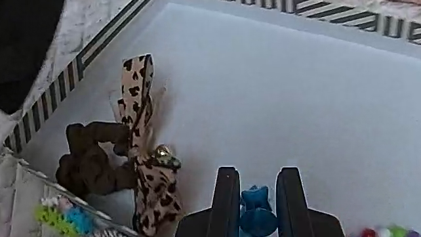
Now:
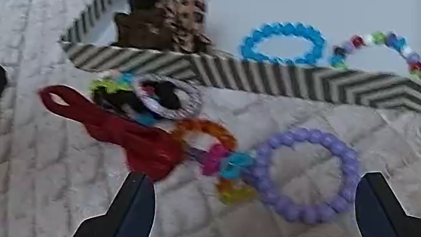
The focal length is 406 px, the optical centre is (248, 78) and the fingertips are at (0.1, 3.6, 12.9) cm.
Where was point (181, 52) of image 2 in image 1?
[137, 223]
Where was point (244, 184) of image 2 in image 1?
out of view
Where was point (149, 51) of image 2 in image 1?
[96, 209]
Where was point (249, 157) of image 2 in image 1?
out of view
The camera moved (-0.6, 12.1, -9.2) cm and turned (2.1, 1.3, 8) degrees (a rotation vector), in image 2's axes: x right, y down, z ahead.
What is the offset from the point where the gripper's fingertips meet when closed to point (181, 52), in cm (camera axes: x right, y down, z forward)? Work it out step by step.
Match in image 1: (137, 223)
Lens distortion: large, but it mostly cancels out here
Corrected for the turn = (137, 223) rotated by (-2.1, -1.3, -8) degrees = (148, 256)
Disparity in y = 256 - 52 = 204 px
Pixels from centre = 256 - 78 = 178 px
Depth = (focal length * move down - pixels from centre * move ahead) / disparity = (406 * 12.1 - 178 * (-9.2)) / 204 = (4912.6 - (-1637.6)) / 204 = 6550.2 / 204 = 32.1 cm
Right of the camera = (x - centre x) * depth / focal length = (181 - 248) * 32.1 / 406 = -5.3 cm
Down from the camera = (y - centre y) * depth / focal length = (52 - 78) * 32.1 / 406 = -2.1 cm
Offset = (right, down, depth) - fingertips = (-5.3, -2.1, 32.1) - (0.1, 3.6, 12.9) = (-5.4, -5.7, 19.2) cm
Is that point where the fingertips would close? no
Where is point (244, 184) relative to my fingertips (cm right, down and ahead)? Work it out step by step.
Match in image 1: out of view, so can't triangulate
Depth by eye ≈ 24.1 cm
Right of the camera ≈ -0.3 cm
Down from the camera ≈ 6.5 cm
Offset = (right, down, depth) - fingertips = (-0.3, 6.5, 24.1) - (0.1, 3.6, 12.9) = (-0.4, 2.9, 11.2) cm
Is that point where the fingertips would close? no
